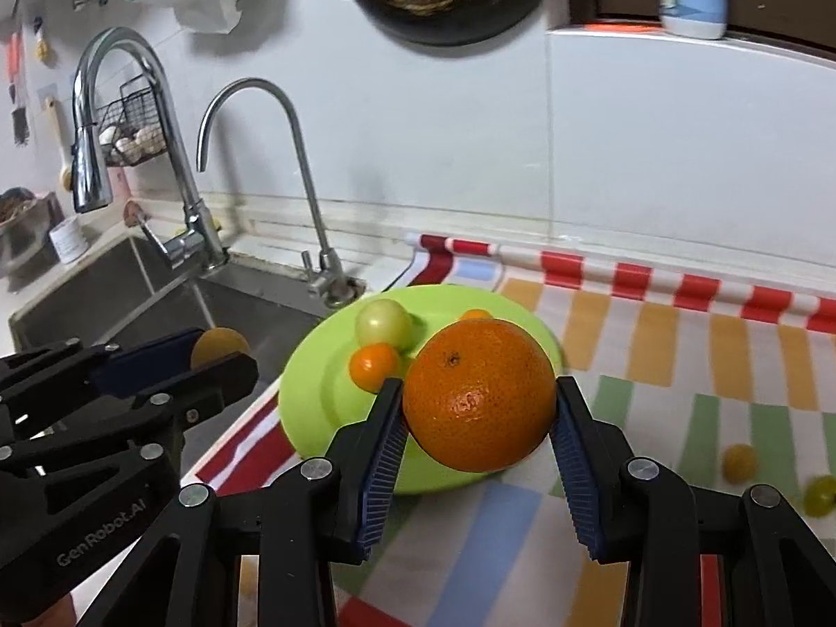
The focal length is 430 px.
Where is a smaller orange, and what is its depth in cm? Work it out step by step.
Location: (373, 364)
Opposite edges: (353, 381), (396, 350)
Apparent size = √((396 − 353)² + (381 − 350)²) = 53 px
True size ≈ 4.0 cm
Depth = focal length × true size / apparent size = 430 × 4.0 / 53 = 32.5 cm
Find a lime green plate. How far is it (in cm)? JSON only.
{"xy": [319, 398], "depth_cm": 30.8}
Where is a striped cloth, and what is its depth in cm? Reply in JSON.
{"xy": [477, 595], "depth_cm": 18.6}
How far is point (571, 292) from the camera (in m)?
0.422
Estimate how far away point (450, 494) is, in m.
0.245
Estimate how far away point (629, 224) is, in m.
0.391
